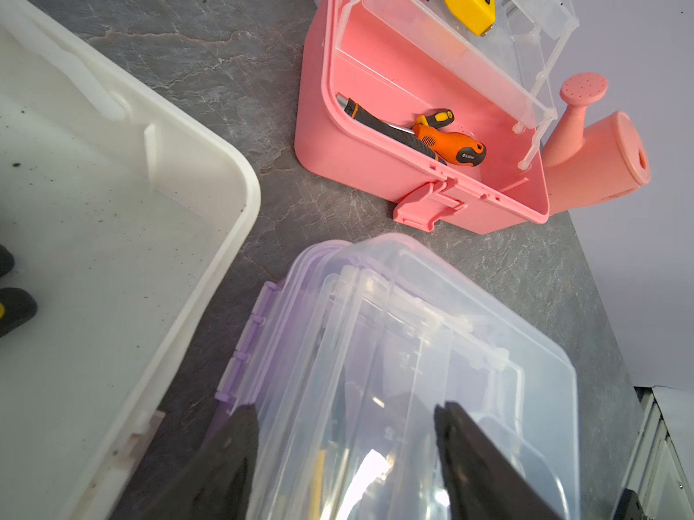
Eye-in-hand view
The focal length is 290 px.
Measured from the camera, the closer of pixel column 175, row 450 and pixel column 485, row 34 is pixel column 175, row 450.
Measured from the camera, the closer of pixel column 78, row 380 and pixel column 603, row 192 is pixel column 78, row 380.
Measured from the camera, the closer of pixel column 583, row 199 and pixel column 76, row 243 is pixel column 76, row 243.
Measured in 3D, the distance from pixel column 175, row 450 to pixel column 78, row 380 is 5.9 cm.
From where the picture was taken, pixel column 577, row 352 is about 42.6 cm away.
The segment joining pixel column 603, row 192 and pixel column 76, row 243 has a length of 54.5 cm.
